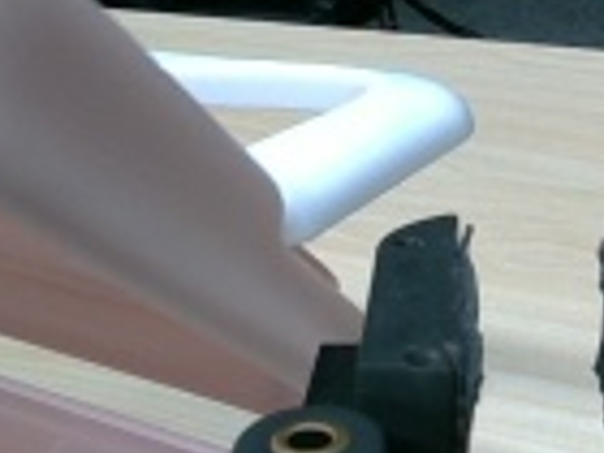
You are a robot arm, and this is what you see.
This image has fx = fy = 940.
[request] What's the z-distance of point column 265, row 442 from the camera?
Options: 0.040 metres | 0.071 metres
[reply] 0.071 metres
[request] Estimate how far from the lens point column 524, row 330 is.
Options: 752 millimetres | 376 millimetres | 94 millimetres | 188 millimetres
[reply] 376 millimetres
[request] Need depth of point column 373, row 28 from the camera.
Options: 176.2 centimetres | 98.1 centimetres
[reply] 176.2 centimetres
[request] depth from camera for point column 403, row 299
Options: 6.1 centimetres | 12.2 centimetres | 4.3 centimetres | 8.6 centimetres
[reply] 8.6 centimetres
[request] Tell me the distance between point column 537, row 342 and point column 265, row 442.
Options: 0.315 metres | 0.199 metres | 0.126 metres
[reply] 0.315 metres
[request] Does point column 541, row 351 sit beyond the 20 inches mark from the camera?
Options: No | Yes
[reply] No
